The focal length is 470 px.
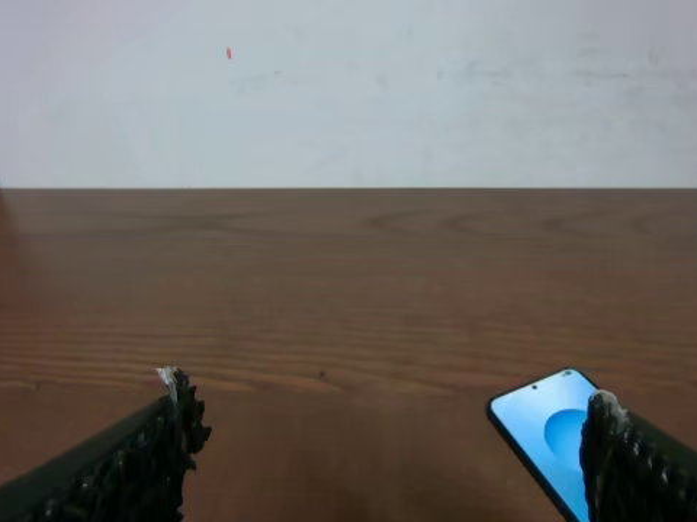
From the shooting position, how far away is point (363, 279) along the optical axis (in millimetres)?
441

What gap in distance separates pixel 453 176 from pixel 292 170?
0.687 feet

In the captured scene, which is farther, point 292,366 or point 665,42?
point 665,42

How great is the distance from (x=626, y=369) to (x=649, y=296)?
0.335 ft

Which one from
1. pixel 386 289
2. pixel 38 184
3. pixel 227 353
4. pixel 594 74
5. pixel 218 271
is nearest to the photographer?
pixel 227 353

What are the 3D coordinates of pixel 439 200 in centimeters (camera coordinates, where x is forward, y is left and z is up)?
(57.4, -11.3, 7.4)

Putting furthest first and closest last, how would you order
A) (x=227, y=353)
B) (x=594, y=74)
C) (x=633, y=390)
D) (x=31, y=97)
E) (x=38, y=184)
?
(x=38, y=184), (x=31, y=97), (x=594, y=74), (x=227, y=353), (x=633, y=390)

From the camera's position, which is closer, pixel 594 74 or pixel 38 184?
pixel 594 74

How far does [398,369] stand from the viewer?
33.9 cm

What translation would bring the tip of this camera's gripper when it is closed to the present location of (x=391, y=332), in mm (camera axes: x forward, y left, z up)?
(278, -26, -23)

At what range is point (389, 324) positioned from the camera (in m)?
0.382

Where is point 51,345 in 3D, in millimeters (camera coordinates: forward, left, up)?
(394, 233, -67)

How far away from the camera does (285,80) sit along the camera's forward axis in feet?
1.864

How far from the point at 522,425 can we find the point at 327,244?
0.281 meters

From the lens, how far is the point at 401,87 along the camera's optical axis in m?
0.554

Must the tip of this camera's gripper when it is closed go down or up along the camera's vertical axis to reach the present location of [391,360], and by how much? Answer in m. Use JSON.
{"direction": "down", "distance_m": 0.040}

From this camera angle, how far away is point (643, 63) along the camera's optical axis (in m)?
0.506

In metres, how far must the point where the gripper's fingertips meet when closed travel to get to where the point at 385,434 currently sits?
0.212

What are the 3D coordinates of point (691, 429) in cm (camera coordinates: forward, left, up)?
(27.1, -21.3, -10.5)

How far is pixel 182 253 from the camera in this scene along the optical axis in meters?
0.506

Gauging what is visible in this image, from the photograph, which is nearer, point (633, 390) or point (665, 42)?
point (633, 390)

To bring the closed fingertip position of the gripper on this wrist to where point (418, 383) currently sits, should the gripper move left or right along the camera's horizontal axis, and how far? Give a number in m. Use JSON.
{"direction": "right", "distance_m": 0.041}

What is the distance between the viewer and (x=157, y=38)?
0.565m

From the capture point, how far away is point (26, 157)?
66.4 centimetres

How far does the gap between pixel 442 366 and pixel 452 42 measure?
37.6 centimetres

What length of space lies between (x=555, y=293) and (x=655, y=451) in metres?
0.355

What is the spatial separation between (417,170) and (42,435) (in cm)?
46.3
